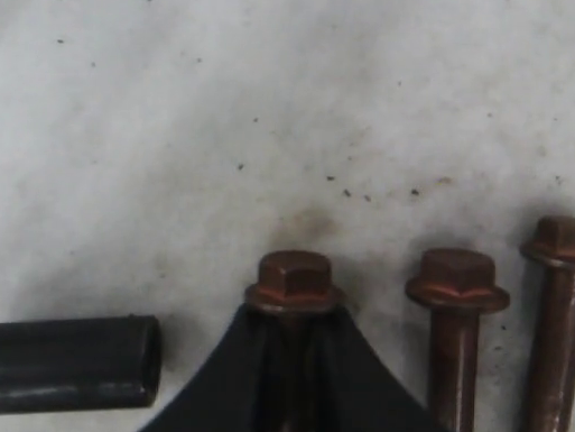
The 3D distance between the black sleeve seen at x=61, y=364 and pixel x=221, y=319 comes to 0.03 metres.
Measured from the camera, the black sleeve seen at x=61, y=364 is 0.11 metres away.
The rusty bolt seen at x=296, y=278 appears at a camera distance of 0.11 metres.
